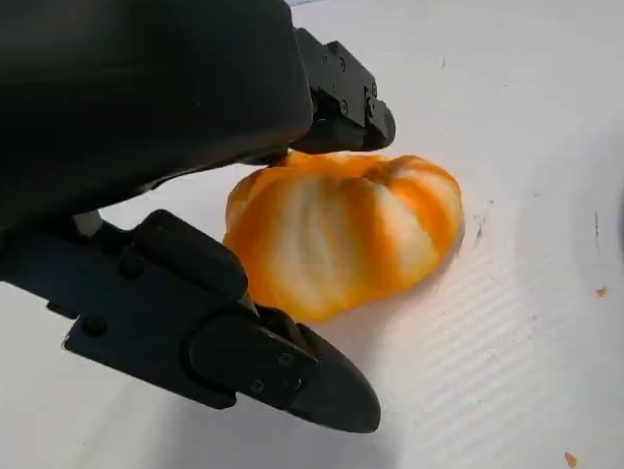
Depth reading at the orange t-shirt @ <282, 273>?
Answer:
I can't find the orange t-shirt in this picture.
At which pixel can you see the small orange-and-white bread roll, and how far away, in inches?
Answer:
<345, 233>, 5.8 inches
